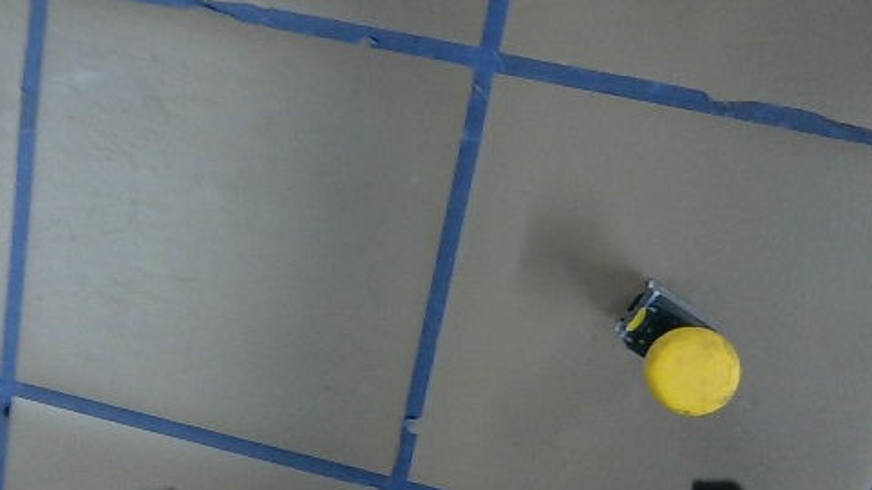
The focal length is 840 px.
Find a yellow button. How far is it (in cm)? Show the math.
Location: (691, 364)
Edge pixels: (646, 371), (739, 371)
Span in the image = 739 − 646 = 93 px
Physical span ≈ 3.7 cm
Depth = focal length × physical span / span in the image = 840 × 3.7 / 93 = 33.4 cm
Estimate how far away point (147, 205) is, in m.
0.46
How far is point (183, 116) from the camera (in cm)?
44.8
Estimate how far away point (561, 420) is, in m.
0.45
